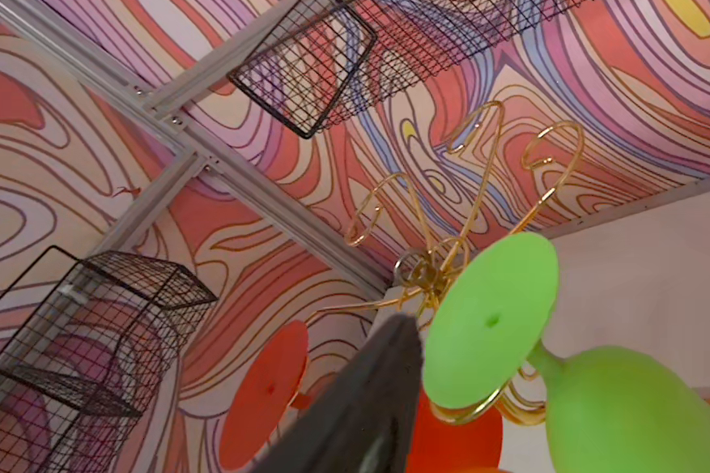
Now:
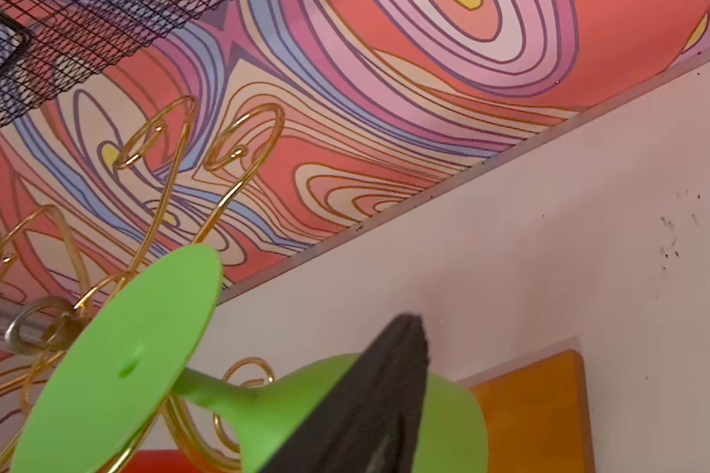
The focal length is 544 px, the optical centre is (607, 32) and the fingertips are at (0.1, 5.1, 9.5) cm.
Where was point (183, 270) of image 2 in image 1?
[527, 251]
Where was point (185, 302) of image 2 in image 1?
[533, 278]
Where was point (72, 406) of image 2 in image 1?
[455, 340]
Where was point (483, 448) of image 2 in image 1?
out of view
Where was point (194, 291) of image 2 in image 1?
[539, 271]
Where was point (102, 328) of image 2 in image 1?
[468, 283]
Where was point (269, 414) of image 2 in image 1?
[573, 385]
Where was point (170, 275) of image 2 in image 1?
[516, 253]
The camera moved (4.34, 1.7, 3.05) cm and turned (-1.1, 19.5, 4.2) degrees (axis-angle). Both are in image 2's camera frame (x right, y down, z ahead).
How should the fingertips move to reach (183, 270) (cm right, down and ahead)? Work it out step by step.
Same point in image 1: (527, 251)
Lens distortion: small
Corrected for the turn = (527, 251) rotated by (1.1, -19.5, -4.2) degrees = (340, 276)
Parallax in x = 340 − 183 = 157 px
Pixels from centre = 340 − 607 = -267 px
Depth = (focal length × move right − pixels from centre × move ahead) / parallax = (544 × 4.34 − (-267) × 3.05) / 157 = (2360.96 − (-814.35)) / 157 = 3175.31 / 157 = 20.2 cm
Right of the camera ≈ -15.7 cm
Down from the camera ≈ 8.2 cm
From the fingertips = (right, down, depth) − fingertips = (-15.7, 8.2, 20.2) − (0.1, 5.1, 9.5) = (-15.8, 3.1, 10.7) cm
Between the fingers? no
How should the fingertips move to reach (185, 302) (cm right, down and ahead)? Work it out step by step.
Same point in image 1: (533, 278)
Lens distortion: small
Corrected for the turn = (533, 278) rotated by (1.1, -19.5, -4.2) degrees = (350, 303)
Parallax in x = 350 − 185 = 165 px
Pixels from centre = 350 − 607 = -257 px
Depth = (focal length × move right − pixels from centre × move ahead) / parallax = (544 × 4.34 − (-257) × 3.05) / 165 = (2360.96 − (-783.85)) / 165 = 3144.81 / 165 = 19.1 cm
Right of the camera ≈ -14.8 cm
Down from the camera ≈ 8.8 cm
From the fingertips = (right, down, depth) − fingertips = (-14.8, 8.8, 19.1) − (0.1, 5.1, 9.5) = (-14.9, 3.7, 9.6) cm
Between the fingers? no
